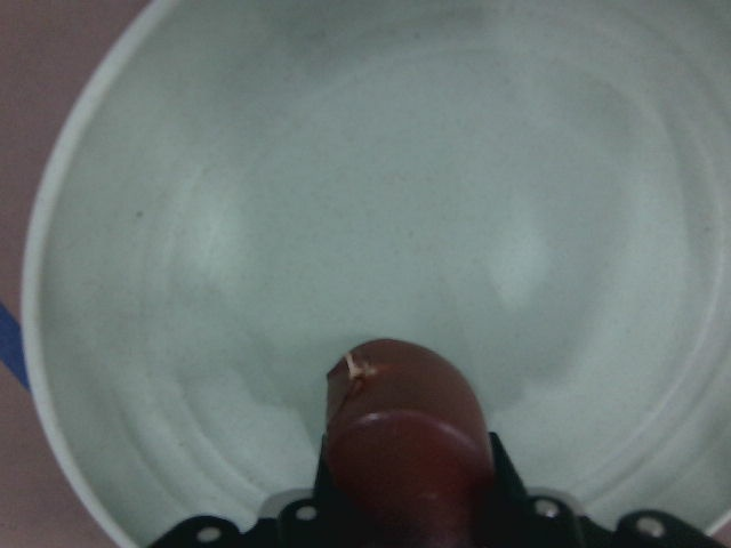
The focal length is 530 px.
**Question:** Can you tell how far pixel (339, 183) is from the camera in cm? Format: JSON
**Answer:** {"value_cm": 12.4}

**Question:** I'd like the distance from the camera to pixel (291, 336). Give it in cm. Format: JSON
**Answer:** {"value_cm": 13.7}

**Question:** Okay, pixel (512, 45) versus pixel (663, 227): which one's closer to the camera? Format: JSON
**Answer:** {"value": "pixel (512, 45)"}

